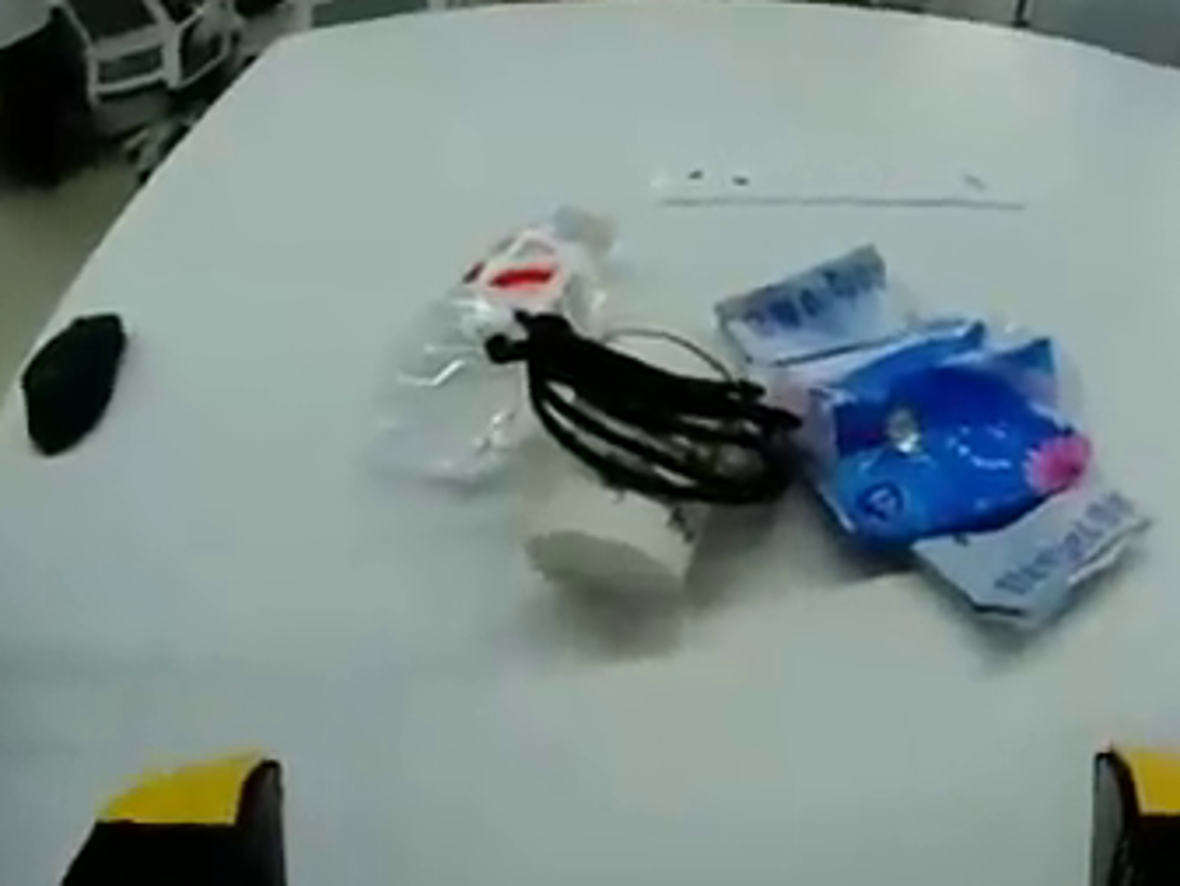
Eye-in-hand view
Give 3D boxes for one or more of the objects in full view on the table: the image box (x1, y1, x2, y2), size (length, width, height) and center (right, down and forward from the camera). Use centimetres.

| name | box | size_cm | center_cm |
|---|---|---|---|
| white cup | [525, 455, 707, 602] | [5.6, 2.5, 5.4] | [0.9, 3.8, 25.8] |
| blue plastic package | [718, 249, 1148, 630] | [20.9, 13.6, 4.5] | [14.6, -1.3, 30.2] |

